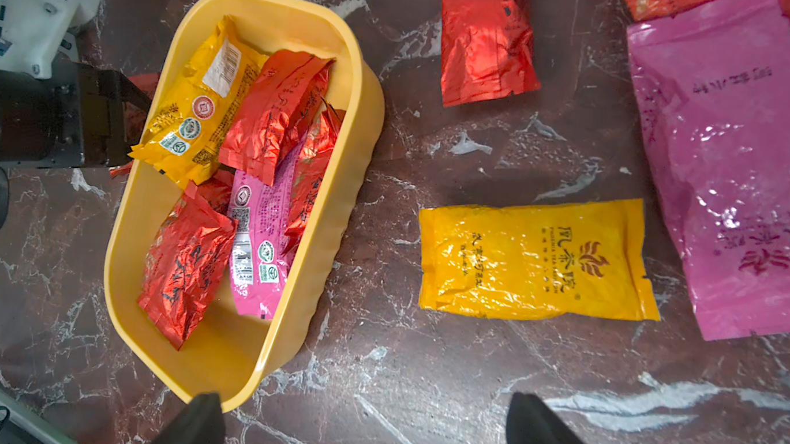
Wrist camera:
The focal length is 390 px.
Suppose the gripper extends 43 centimetres forward. Do the fingertips end up short of the point level with the lone red sachet at (487,23)? Return a boolean.
False
Gripper to the right of the pink sachet at (742,161)? Return a boolean.
False
In this photo, would you say the yellow sachet at (535,262) is down or up from the lone red sachet at (487,23)?
Down.
In camera terms, the target is the lone red sachet at (487,23): what left/right, up/down and forward/back move should the pink sachet at (742,161) make to get there?
Left by 8.8 centimetres, up by 7.7 centimetres, forward by 5.7 centimetres.
